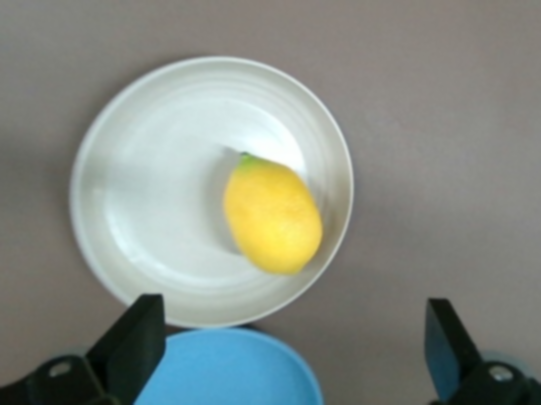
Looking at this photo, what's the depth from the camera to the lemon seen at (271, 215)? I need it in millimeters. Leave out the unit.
291
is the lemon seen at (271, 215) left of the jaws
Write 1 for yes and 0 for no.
1
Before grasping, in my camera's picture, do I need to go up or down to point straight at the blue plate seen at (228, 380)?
down
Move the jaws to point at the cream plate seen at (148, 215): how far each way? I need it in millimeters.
left: 115, up: 3
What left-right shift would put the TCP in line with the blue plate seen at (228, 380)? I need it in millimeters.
left: 66
